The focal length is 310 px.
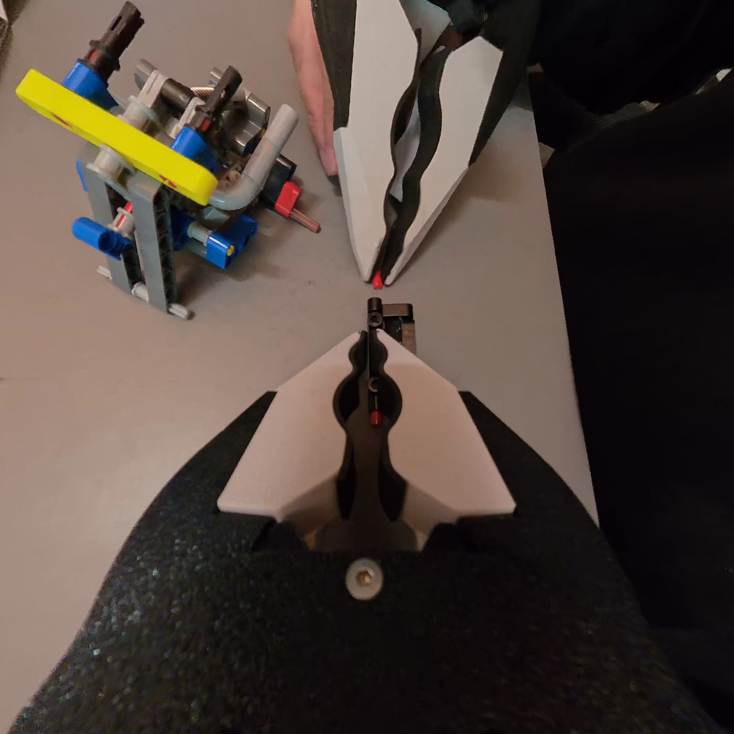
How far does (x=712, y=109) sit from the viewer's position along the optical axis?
153mm

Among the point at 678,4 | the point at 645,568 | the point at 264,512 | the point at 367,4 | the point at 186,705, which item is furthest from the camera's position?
the point at 678,4

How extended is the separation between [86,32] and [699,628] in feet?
1.342

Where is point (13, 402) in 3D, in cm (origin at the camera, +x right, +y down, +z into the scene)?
(-13.1, 1.3, 11.4)

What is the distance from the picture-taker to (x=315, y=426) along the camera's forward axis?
84 millimetres

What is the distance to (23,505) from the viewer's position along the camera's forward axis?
10.8 cm

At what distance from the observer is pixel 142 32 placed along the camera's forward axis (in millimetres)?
169

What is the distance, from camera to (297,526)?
0.218 feet

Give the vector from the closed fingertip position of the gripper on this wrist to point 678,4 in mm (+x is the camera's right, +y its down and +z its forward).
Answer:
(179, -193, 24)

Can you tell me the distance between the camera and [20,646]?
99 millimetres

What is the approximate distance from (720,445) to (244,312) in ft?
0.688

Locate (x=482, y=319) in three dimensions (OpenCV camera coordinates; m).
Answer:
(0.067, -0.027, 0.179)

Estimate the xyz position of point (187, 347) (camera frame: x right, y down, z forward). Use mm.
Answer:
(-79, -8, 135)

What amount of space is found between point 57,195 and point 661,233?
0.285 meters

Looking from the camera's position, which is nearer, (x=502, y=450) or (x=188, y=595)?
(x=188, y=595)

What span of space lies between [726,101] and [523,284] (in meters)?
0.116

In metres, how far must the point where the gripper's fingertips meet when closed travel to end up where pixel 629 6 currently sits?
0.251

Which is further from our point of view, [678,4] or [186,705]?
[678,4]

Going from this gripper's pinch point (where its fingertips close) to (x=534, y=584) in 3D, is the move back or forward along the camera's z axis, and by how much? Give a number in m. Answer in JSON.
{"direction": "back", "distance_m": 0.103}

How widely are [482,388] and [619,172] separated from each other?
0.155 meters

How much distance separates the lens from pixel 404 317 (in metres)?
0.160

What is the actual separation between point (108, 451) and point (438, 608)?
0.429ft

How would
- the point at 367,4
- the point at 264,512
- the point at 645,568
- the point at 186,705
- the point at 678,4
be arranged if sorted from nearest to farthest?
the point at 186,705
the point at 264,512
the point at 367,4
the point at 645,568
the point at 678,4

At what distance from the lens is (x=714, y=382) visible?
12.8cm

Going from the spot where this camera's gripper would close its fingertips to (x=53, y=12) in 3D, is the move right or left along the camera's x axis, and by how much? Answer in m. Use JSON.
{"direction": "left", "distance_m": 0.161}

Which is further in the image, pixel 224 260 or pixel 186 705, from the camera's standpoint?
pixel 224 260

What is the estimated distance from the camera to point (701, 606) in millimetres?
130
